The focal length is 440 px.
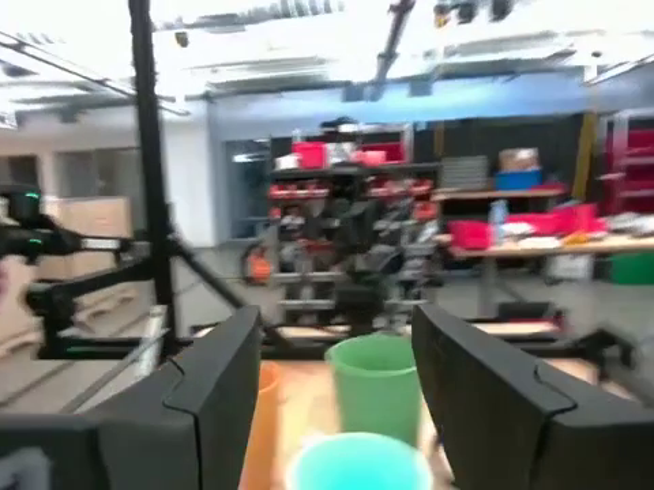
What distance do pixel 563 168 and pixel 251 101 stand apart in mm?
3633

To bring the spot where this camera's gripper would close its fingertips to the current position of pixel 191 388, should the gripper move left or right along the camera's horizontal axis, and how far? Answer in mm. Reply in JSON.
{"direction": "left", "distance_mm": 22}

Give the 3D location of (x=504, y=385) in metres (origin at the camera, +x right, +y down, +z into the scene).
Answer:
(0.027, 0.021, 0.069)

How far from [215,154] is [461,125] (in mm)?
2976

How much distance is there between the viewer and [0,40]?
3814mm

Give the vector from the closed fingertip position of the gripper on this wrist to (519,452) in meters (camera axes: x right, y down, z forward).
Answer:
(0.026, 0.011, -0.044)

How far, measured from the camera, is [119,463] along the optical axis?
0.123ft

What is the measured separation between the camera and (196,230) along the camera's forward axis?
5634 millimetres

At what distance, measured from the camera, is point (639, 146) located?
172.85 inches

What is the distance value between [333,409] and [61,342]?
1.872ft

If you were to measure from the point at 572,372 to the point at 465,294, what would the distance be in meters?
3.35

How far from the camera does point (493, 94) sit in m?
5.09

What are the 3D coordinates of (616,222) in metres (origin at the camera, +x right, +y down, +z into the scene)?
(1.677, -0.130, 2.681)

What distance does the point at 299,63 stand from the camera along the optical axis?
16.863 feet

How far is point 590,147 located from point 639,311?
1834 mm

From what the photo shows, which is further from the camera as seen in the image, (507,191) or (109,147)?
(109,147)

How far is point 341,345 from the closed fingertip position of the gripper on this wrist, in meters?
0.31

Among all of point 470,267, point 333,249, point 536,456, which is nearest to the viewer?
point 536,456

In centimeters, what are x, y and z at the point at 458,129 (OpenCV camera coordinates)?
(139.2, -123.1, 482.7)

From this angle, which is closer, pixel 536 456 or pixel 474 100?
pixel 536 456

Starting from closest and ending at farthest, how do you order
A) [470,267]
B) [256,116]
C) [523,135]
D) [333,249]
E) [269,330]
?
[333,249], [269,330], [470,267], [523,135], [256,116]

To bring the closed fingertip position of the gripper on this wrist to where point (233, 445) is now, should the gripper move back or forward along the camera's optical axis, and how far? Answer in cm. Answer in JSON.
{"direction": "back", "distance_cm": 3.2}

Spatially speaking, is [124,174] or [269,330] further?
[124,174]

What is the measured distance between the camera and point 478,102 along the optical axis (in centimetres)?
510.3

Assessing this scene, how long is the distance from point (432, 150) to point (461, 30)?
1212 mm

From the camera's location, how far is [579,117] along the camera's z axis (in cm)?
470.8

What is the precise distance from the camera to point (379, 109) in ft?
17.54
